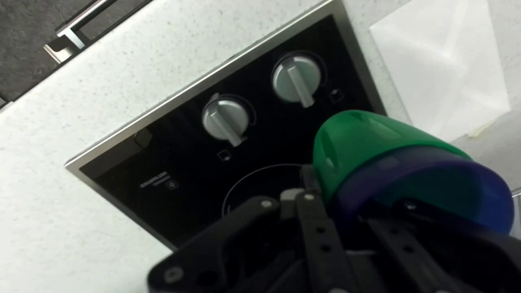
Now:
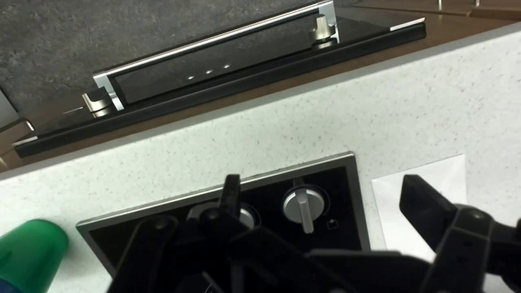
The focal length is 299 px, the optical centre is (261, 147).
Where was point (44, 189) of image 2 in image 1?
[15, 133]
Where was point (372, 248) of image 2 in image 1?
[388, 117]
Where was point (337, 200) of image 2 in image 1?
[334, 63]
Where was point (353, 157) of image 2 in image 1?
[339, 0]
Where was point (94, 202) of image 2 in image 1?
[72, 136]
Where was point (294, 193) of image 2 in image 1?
[281, 66]
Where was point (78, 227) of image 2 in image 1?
[67, 167]
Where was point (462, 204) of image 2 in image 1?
[486, 31]
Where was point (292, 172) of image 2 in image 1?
[271, 41]
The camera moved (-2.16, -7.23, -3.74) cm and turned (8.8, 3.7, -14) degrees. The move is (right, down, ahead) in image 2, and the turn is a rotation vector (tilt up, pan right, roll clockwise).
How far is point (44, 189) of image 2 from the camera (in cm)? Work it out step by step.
Match in image 1: (15, 133)
Lens distortion: small
Without the rotation = (15, 133) rotated by (-8.8, -3.7, 14) degrees = (-10, 115)
Shift in y = 115 - 189 = -74 px
Pixels from centre = 115 - 147 = -32 px
Depth = (focal length × move down - pixels from centre × move ahead) / shift = (299 × (-7.23) - (-32) × (-3.74)) / (-74) = (-2161.77 - 119.68) / (-74) = -2281.45 / (-74) = 30.8 cm
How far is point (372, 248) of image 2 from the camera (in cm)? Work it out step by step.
Match in image 1: (388, 117)
Lens distortion: small
Without the rotation = (388, 117) rotated by (-8.8, -3.7, 14) degrees = (364, 191)
Shift in y = 191 - 248 = -57 px
Pixels from centre = 191 - 147 = 44 px
Depth = (focal length × move down - pixels from centre × move ahead) / shift = (299 × (-7.23) - 44 × (-3.74)) / (-57) = (-2161.77 - (-164.56)) / (-57) = -1997.21 / (-57) = 35.0 cm
